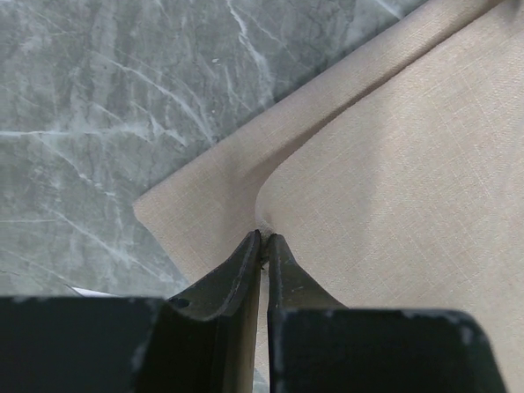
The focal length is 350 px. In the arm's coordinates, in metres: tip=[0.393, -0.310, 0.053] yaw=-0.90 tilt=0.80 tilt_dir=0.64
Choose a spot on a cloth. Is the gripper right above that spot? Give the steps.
Cloth: pixel (406, 174)
Spot straight below the gripper: (267, 236)
Gap right in the picture ≈ 0.070 m
Gap up in the picture ≈ 0.030 m
Picture right, in the arm's axes = (cos(yaw), sin(yaw)) = (cos(-0.90), sin(-0.90)) = (0.622, -0.783)
Picture up, in the arm's axes = (-sin(yaw), cos(yaw)) = (0.783, 0.622)
Move = gap right · picture right + gap up · picture up = 0.070 · (0.622, -0.783) + 0.030 · (0.783, 0.622) = (0.067, -0.036) m
Goal = tip + move = (0.393, -0.310) + (0.067, -0.036) = (0.460, -0.346) m
Length of the move = √(0.067² + (-0.036)²) = 0.076 m
Lined up (within 0.02 m)? 0.076 ≥ 0.02, so no
